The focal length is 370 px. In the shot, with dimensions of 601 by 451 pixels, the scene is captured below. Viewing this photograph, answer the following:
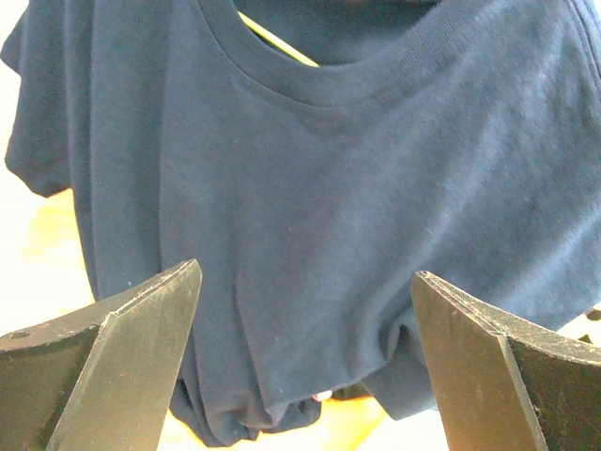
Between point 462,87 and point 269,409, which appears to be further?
point 269,409

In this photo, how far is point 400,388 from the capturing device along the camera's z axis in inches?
9.62

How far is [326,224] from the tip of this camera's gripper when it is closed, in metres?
0.07

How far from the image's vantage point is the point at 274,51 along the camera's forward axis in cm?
21.6

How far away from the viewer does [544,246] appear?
17.3cm

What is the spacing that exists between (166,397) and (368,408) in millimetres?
436

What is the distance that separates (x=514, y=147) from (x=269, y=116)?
5.49 inches

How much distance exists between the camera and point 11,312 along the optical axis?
0.38m

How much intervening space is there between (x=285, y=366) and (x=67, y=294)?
31.1 centimetres

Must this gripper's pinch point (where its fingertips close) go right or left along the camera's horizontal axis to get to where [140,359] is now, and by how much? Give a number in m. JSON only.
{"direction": "left", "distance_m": 0.044}

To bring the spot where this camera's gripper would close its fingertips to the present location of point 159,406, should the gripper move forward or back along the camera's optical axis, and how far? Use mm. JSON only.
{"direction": "back", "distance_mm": 38}

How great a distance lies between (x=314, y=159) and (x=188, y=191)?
101 mm

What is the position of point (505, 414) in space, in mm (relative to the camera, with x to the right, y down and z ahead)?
(43, 40, 78)

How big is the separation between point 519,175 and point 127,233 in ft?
0.92

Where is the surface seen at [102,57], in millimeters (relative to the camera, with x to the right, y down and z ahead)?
(-137, -115, 244)

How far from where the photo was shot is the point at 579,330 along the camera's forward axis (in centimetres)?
58.1

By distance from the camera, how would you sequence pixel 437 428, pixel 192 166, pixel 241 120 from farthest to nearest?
pixel 437 428
pixel 192 166
pixel 241 120

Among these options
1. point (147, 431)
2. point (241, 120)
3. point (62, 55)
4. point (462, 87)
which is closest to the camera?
point (147, 431)

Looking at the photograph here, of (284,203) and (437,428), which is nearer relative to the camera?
(284,203)

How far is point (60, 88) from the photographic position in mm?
296

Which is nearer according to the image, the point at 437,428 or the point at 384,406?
the point at 384,406

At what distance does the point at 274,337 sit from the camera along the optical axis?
0.812 feet

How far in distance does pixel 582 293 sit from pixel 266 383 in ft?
0.64

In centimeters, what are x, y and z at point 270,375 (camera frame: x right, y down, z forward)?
(-2.4, 10.0, 25.1)

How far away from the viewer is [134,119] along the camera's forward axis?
0.26m

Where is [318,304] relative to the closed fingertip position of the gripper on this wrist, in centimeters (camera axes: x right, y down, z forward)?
(0.9, 2.9, 8.0)

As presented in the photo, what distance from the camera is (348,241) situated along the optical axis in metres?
0.21
